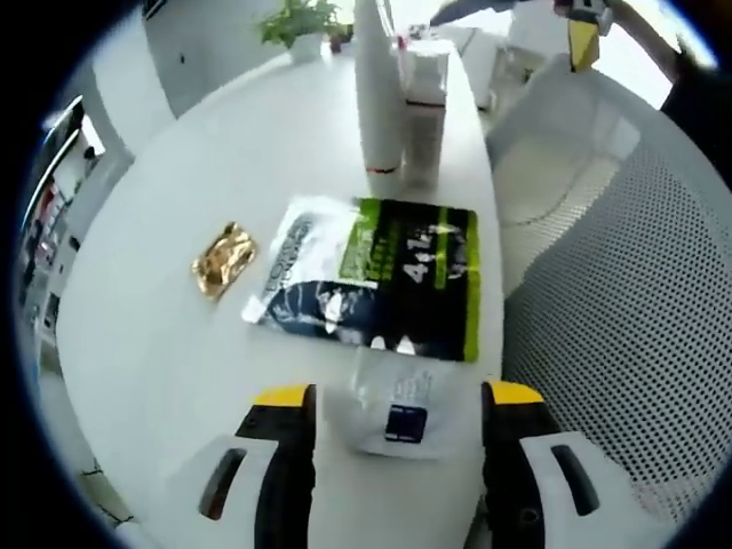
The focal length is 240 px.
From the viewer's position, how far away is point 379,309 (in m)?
0.150

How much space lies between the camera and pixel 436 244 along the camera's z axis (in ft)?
0.558

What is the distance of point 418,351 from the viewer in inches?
5.42

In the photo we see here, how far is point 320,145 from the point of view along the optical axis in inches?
9.57

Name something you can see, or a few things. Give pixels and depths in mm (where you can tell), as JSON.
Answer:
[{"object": "green-and-black sachet", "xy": [372, 280], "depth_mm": 158}, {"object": "gold foil sachet", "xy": [223, 257], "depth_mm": 176}, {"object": "jar", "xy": [423, 109], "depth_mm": 129}, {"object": "small clear sachet", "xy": [395, 414]}, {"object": "mesh chair", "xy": [618, 286]}, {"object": "potted plant", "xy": [303, 23]}]

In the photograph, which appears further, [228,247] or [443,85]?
[228,247]

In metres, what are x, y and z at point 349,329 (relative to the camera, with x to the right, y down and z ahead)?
(-0.024, 0.030, 0.145)

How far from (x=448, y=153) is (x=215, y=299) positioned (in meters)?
0.260

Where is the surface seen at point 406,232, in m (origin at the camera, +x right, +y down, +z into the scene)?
(0.013, -0.036, 0.175)

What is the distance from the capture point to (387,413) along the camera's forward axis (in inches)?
4.84

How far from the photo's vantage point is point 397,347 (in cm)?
13.9

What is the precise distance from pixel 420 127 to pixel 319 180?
11.3cm

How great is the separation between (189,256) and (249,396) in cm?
15.8

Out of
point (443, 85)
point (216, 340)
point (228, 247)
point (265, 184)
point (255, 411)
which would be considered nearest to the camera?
point (255, 411)

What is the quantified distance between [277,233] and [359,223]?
0.071 m

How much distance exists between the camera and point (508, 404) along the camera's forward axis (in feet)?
0.256

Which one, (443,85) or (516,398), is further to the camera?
(443,85)

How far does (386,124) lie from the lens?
0.130m
